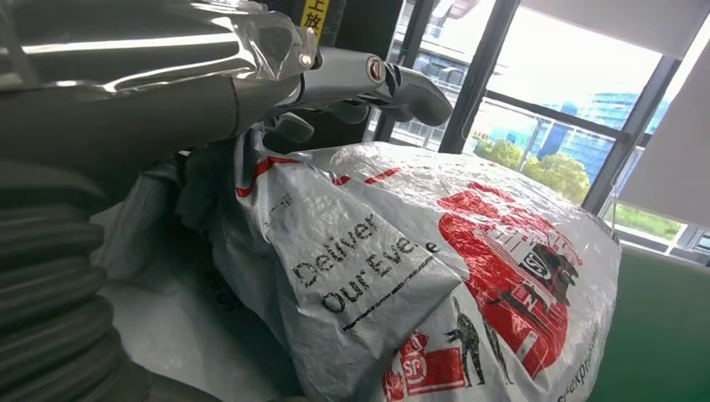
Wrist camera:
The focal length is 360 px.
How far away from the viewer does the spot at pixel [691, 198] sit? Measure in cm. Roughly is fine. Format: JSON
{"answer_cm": 220}
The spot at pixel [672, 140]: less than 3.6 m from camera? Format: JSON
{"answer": true}
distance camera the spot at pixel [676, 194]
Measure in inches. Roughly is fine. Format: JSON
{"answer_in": 87}
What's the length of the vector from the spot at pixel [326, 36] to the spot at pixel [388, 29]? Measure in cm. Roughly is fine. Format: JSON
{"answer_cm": 6}
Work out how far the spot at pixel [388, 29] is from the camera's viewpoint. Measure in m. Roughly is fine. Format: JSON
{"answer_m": 0.35}
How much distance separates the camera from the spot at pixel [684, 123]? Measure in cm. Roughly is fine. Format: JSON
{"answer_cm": 210}
